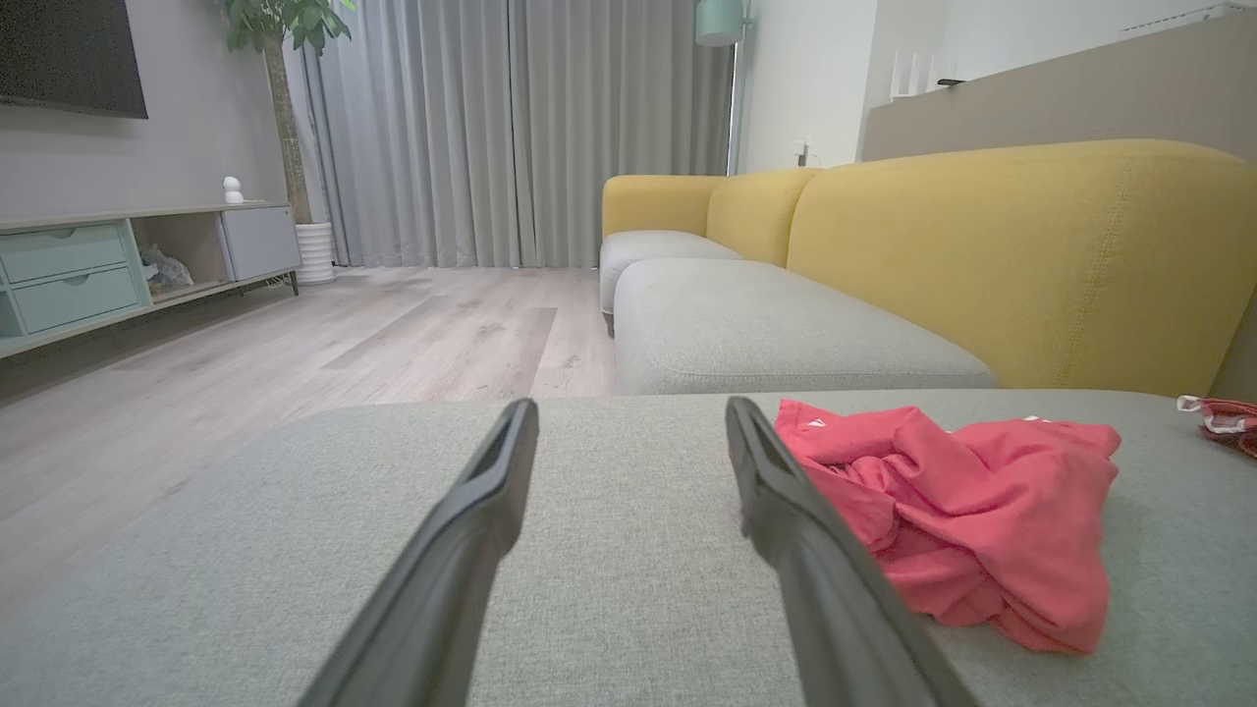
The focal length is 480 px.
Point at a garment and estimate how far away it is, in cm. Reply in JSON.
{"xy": [971, 519], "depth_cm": 21.8}
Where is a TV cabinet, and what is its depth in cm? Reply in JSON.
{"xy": [119, 266], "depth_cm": 157.2}
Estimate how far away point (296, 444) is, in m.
0.415
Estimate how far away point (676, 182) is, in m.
2.801
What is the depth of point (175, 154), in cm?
215.4
